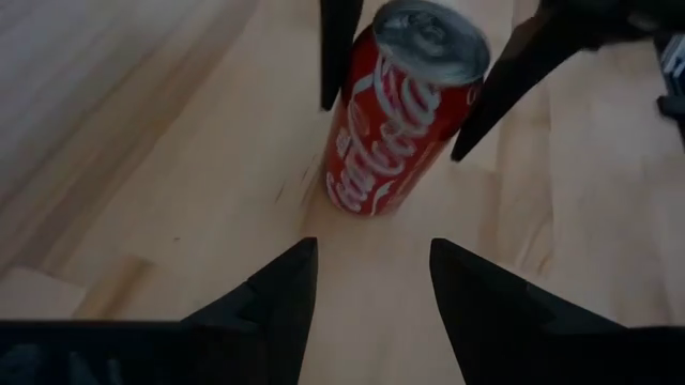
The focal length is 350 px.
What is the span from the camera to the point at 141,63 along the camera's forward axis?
26.5cm

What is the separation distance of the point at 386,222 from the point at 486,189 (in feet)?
0.30

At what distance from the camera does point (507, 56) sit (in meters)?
0.15

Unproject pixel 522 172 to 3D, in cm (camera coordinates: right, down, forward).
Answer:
(15.0, -2.0, 29.0)

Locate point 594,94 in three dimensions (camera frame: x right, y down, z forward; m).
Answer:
(0.266, -0.108, 0.365)

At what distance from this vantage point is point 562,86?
0.36 m

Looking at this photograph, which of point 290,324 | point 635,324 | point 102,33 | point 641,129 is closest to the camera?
point 290,324

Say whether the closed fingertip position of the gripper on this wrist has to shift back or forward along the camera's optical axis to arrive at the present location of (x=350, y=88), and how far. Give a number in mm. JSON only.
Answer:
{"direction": "forward", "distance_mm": 50}

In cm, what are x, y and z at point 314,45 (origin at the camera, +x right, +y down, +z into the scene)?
(-2.8, -13.7, 31.4)

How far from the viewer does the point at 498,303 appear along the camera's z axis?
0.07 metres

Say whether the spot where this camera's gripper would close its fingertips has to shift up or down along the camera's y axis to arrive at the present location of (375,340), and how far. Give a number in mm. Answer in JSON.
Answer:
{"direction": "down", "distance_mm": 66}

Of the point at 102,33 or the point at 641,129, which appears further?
the point at 641,129

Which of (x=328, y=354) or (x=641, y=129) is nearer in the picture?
(x=328, y=354)

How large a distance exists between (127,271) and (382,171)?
0.501 feet

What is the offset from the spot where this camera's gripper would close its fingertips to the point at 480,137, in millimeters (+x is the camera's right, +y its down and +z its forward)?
(53, -46, 52)

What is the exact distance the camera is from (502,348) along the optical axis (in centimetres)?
6.8

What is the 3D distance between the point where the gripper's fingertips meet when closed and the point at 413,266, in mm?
128

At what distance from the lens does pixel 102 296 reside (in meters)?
0.18

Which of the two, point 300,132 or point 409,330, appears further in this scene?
point 300,132

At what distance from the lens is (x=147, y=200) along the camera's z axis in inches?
8.47

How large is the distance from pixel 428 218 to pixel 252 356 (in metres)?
0.21

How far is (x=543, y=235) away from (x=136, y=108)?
0.32 meters

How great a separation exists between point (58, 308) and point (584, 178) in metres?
0.39

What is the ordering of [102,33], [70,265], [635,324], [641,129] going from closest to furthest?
[70,265] < [635,324] < [102,33] < [641,129]

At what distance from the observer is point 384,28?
14.5 cm

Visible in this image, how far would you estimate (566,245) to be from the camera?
0.865 feet

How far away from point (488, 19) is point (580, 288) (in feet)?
1.00
